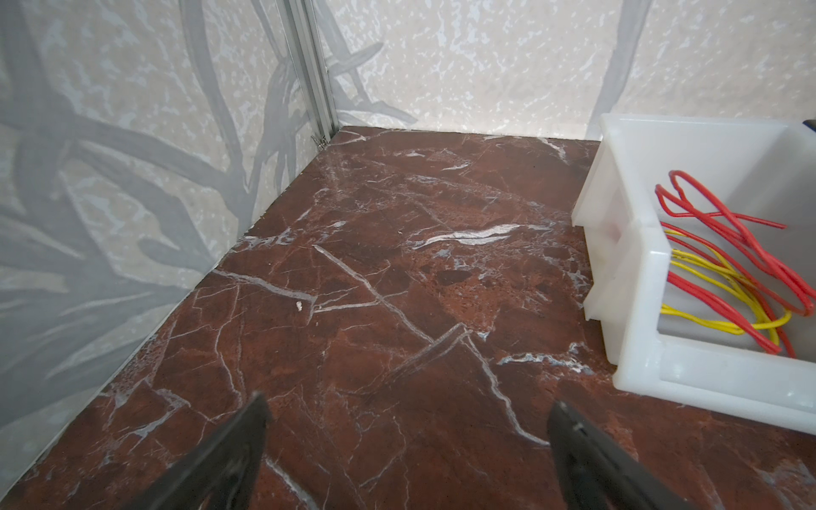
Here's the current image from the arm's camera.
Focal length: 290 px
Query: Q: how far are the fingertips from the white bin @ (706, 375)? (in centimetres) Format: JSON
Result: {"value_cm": 14.4}
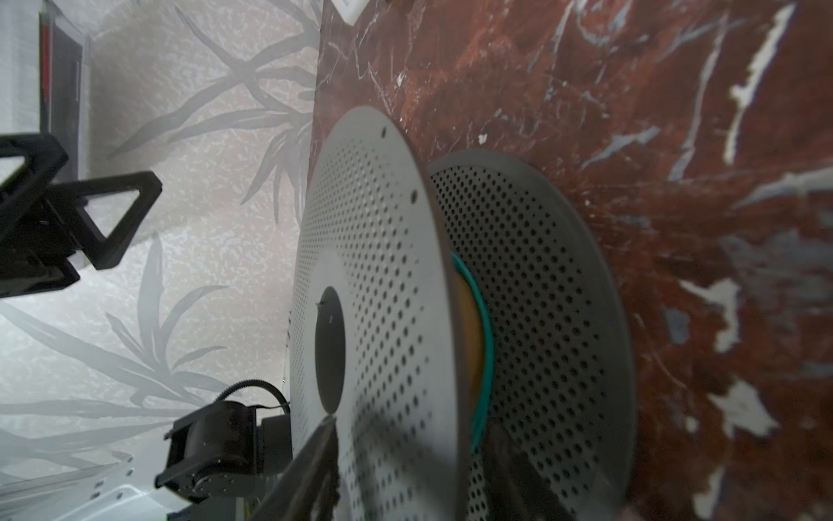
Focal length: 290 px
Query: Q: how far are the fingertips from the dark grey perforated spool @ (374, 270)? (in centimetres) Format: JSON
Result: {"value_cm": 4.9}
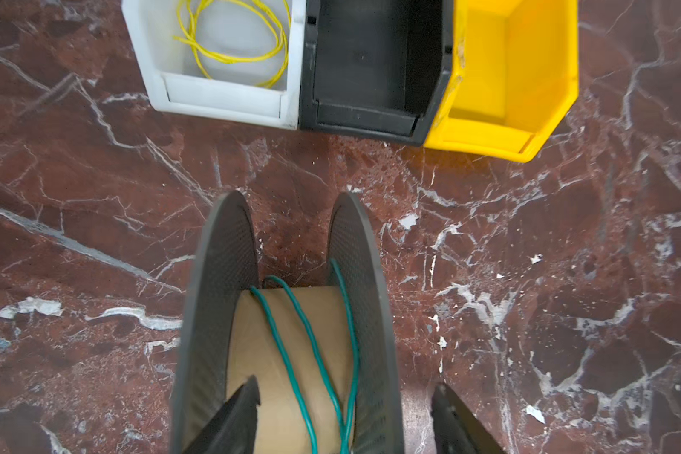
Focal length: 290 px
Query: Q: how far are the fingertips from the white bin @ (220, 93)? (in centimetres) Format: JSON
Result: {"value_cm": 23.8}
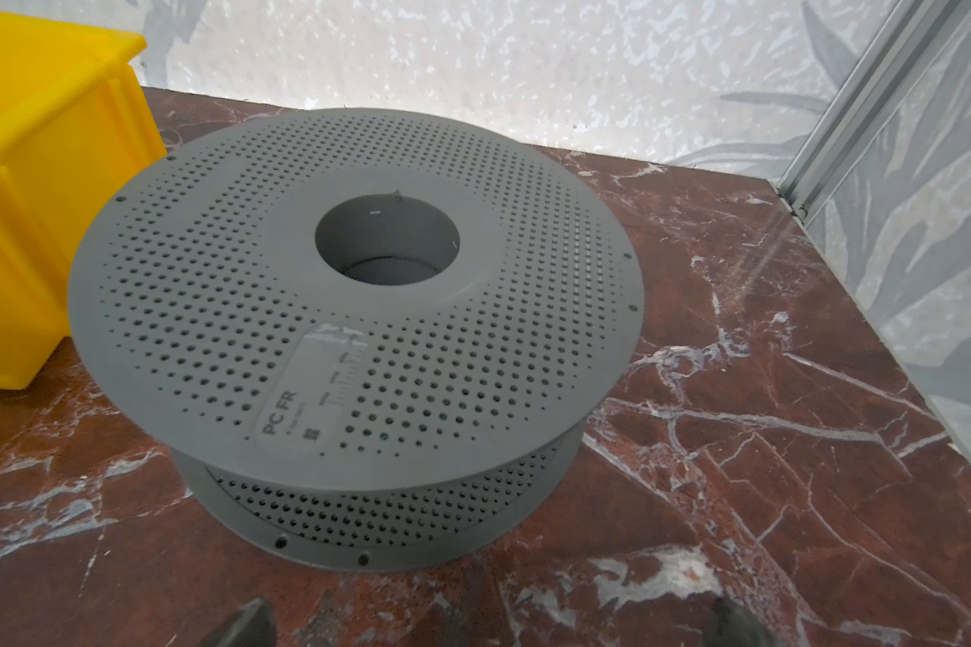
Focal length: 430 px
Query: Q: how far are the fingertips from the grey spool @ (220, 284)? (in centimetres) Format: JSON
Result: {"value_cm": 12.3}
